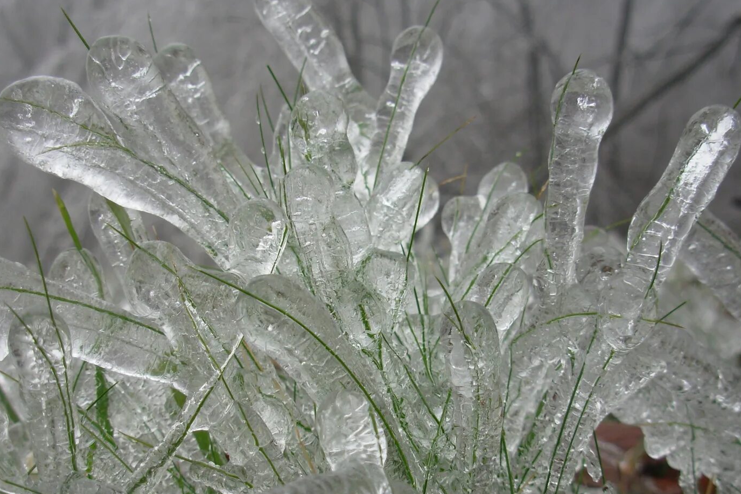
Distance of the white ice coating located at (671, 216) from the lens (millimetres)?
238 mm
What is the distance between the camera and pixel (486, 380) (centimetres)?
21.9 cm
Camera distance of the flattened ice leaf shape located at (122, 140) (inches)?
9.7 in
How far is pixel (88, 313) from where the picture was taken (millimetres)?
232 mm
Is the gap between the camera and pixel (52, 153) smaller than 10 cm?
No
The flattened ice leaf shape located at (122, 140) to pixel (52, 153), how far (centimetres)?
1.9 cm
